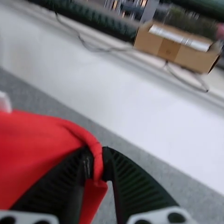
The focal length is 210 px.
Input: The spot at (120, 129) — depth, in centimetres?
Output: ~64.1 cm.
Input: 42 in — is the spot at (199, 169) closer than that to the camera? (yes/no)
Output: Yes.
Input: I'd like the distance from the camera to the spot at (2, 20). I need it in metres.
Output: ~0.649 m.
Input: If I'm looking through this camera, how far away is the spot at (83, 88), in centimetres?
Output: ~63.4 cm.
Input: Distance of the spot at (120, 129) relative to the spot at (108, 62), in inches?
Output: ~8.1 in.
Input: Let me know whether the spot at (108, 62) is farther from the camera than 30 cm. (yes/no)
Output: Yes.
